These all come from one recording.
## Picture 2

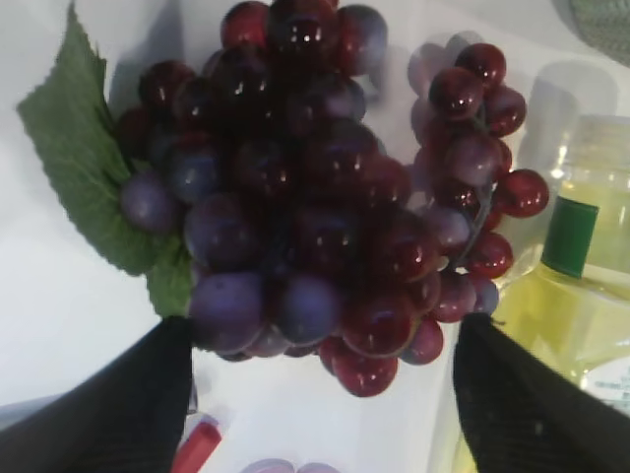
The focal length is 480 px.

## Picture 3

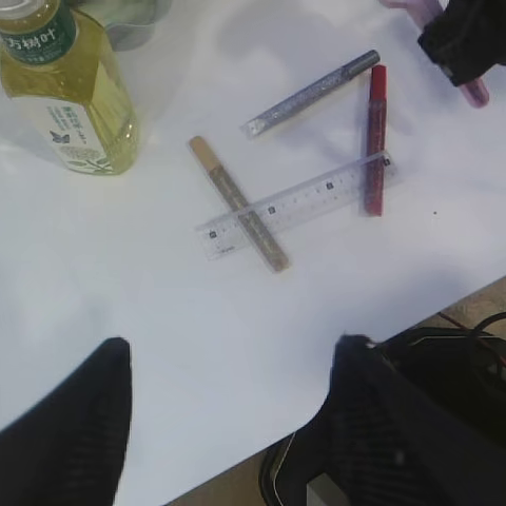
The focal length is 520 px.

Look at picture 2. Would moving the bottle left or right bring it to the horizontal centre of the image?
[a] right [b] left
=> [b]
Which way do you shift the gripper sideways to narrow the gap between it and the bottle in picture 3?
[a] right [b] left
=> [b]
